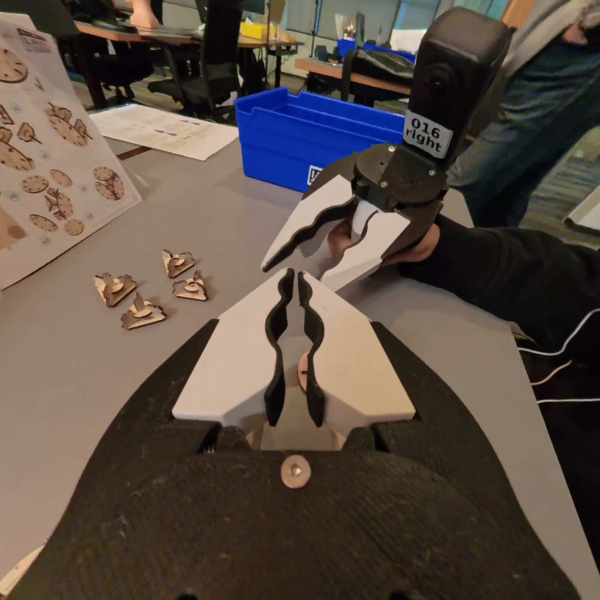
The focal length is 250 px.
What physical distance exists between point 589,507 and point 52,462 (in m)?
0.34

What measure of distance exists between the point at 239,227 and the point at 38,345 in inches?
8.82

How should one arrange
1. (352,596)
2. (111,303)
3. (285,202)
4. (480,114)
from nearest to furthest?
1. (352,596)
2. (111,303)
3. (285,202)
4. (480,114)

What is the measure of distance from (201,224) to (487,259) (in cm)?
33.0

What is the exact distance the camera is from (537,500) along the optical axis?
0.545ft

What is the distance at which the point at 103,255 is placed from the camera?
0.847 ft

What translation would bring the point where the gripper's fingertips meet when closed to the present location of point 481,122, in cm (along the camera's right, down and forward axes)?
(58.5, -55.9, 65.8)

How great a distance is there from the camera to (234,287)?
25.6 centimetres

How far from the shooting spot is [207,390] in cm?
7.0

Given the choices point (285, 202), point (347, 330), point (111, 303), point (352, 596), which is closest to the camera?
point (352, 596)

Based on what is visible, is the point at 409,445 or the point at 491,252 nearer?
the point at 409,445

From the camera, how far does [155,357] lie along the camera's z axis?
0.637 ft

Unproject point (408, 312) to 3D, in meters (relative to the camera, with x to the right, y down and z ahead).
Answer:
(0.115, 0.014, 0.267)

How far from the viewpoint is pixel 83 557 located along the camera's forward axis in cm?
4.0

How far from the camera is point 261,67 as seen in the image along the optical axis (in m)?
3.71

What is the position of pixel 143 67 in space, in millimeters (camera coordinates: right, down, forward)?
(-1289, -1916, 2079)

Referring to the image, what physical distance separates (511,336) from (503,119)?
0.79 meters

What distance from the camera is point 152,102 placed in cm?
274.3

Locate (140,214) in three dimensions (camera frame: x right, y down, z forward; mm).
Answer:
(-200, -108, 316)

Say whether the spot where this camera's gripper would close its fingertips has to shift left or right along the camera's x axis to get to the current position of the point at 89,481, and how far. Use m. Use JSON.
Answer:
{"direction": "left", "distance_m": 0.043}

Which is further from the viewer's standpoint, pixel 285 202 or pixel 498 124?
pixel 498 124

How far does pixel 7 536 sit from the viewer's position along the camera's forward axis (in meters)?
0.12

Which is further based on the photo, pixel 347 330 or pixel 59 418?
pixel 59 418

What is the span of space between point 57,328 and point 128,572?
0.23 metres

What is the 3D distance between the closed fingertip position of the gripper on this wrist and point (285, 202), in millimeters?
278

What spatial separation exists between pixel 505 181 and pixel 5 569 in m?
1.16

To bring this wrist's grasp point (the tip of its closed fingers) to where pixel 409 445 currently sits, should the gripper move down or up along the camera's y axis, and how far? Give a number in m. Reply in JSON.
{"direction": "down", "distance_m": 0.048}
